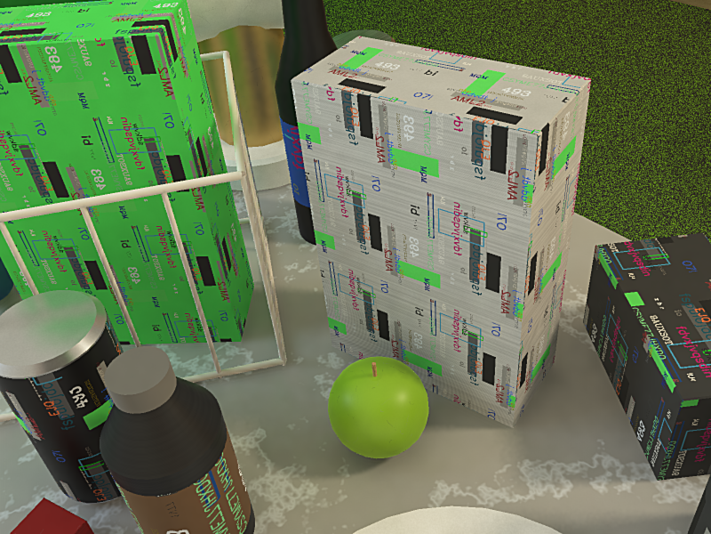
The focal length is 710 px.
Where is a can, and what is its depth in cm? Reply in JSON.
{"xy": [61, 385], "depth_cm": 36.8}
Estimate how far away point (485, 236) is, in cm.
37.0
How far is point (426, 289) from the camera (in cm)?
42.2
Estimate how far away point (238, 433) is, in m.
0.47
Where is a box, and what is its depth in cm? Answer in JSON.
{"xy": [658, 344], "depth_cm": 39.8}
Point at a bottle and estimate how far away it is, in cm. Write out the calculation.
Position in the image: (171, 450)
Opposite edges: (108, 468), (226, 430)
Span in pixels = sqrt((226 - 108)**2 + (468 - 430)**2) = 124 px
True span ~ 5.8 cm
Distance from the camera = focal length * true span / span in pixels = 710 * 5.8 / 124 = 33.2 cm
